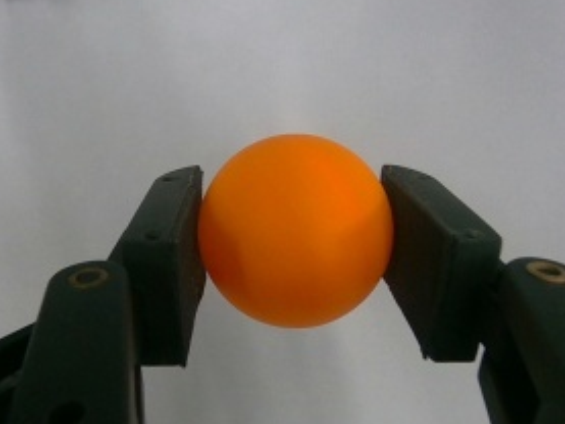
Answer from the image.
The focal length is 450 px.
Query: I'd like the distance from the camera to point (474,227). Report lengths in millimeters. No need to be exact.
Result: about 79mm
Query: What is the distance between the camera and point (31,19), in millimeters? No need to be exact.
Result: about 172mm
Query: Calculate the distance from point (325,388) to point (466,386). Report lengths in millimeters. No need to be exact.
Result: about 56mm
